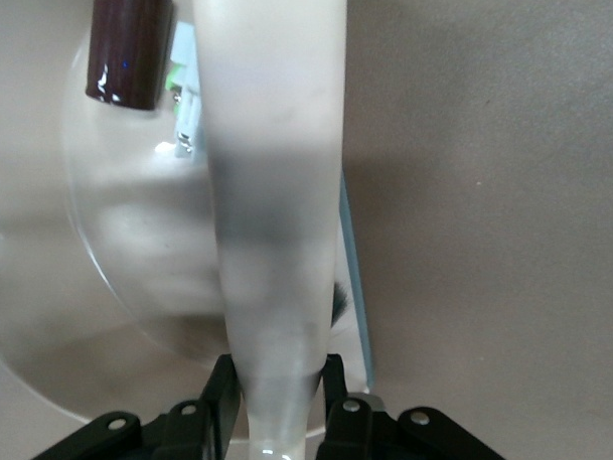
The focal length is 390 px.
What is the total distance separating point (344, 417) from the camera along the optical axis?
111 millimetres

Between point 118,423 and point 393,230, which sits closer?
point 118,423

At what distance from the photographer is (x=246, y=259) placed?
0.12 meters

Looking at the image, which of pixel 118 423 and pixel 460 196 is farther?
pixel 460 196

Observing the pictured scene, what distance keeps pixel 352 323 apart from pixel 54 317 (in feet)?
0.52

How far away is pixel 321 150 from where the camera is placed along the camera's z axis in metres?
0.12

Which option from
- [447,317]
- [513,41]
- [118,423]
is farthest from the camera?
[447,317]

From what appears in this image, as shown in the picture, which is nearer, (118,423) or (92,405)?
(118,423)

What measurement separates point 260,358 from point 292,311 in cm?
2.3

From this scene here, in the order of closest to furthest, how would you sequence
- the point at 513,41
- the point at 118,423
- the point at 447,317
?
the point at 118,423 → the point at 513,41 → the point at 447,317

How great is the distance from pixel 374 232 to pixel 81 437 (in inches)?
5.23

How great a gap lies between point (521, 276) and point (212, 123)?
14.2cm

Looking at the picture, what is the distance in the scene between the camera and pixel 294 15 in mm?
100

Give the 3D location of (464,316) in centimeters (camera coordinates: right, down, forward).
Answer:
(7.3, 4.0, 18.0)

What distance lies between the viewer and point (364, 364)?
0.20 metres

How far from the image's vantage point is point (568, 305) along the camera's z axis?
0.17m

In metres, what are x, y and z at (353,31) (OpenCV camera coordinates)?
(0.020, -0.082, 0.161)

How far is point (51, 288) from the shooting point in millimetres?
208

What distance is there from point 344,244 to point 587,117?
0.11 m

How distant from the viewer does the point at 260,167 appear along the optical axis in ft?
0.37

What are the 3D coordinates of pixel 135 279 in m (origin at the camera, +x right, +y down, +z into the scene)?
(-0.095, 0.028, 0.216)

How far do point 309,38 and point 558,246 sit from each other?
132 mm

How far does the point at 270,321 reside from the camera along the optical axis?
130 millimetres
